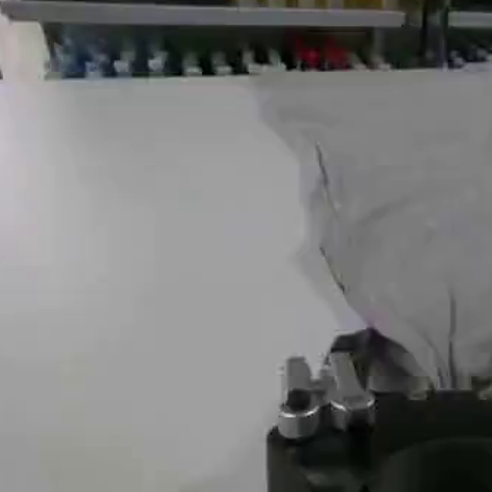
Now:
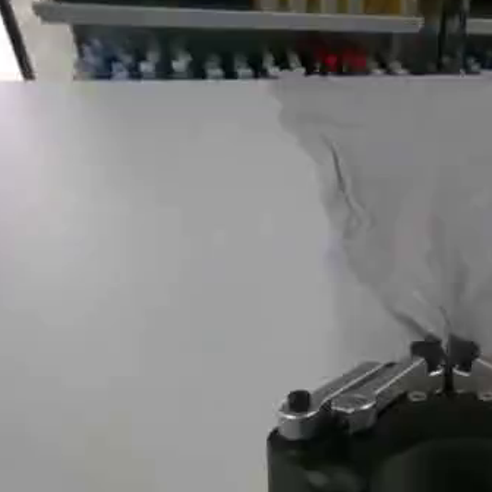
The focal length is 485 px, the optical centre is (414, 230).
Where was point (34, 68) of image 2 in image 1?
[0, 66]
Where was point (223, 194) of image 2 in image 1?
[200, 192]
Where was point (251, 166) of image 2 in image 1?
[229, 163]
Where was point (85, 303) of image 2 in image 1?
[53, 311]
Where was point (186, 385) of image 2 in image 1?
[162, 395]
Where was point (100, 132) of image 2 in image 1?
[69, 131]
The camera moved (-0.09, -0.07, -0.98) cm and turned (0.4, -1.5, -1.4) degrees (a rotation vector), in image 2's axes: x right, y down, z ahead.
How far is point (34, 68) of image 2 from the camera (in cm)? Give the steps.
In image 1: (0, 66)
Lens distortion: too large to triangulate
Depth by eye ≈ 102.9 cm
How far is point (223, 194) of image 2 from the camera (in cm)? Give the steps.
In image 1: (200, 192)
Lens distortion: small
Corrected for the turn = (200, 192) rotated by (-0.4, 1.5, 1.4) degrees = (216, 191)
Parallax in x = 216 − 223 = -7 px, too small to triangulate
Depth by eye ≈ 34.7 cm
